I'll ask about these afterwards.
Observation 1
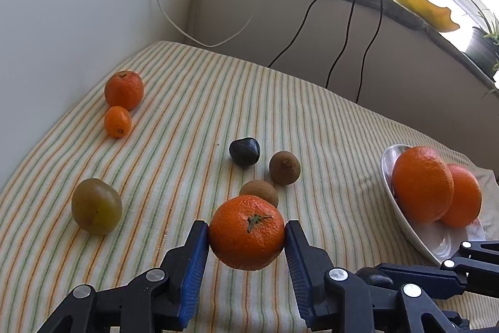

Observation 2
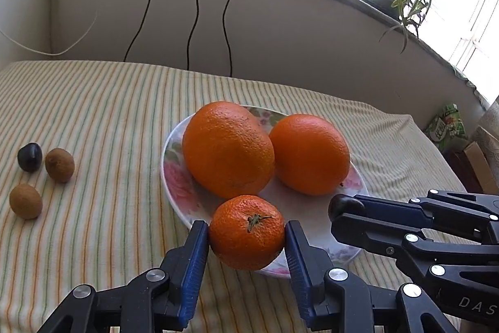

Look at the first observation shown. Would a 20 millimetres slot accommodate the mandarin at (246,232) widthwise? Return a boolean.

false

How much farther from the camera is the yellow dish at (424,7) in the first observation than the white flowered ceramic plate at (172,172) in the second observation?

200 millimetres

